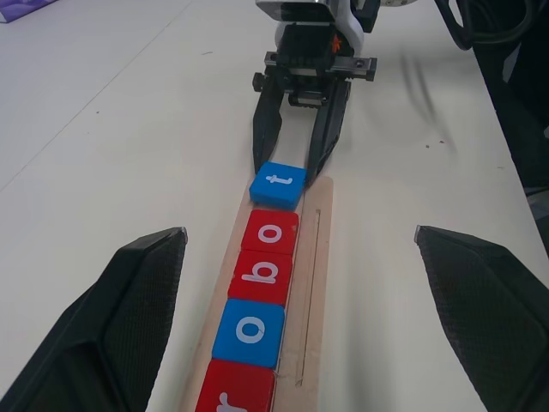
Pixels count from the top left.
Work out how far the spot at pixel (382, 309) is from the camera's viewpoint.
[a] 8 cm
[b] 5 cm
[c] 18 cm
[d] 12 cm
Answer: [c] 18 cm
depth of the wooden tray at (318, 257)
[a] 56 cm
[b] 34 cm
[c] 20 cm
Answer: [c] 20 cm
Tell which is farther away: the spot at pixel (171, 23) or the spot at pixel (494, 364).
[a] the spot at pixel (171, 23)
[b] the spot at pixel (494, 364)
Answer: [a] the spot at pixel (171, 23)
